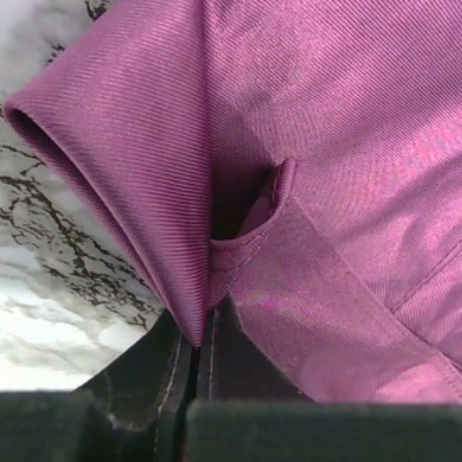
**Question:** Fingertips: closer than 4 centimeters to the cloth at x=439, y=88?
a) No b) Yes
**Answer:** a

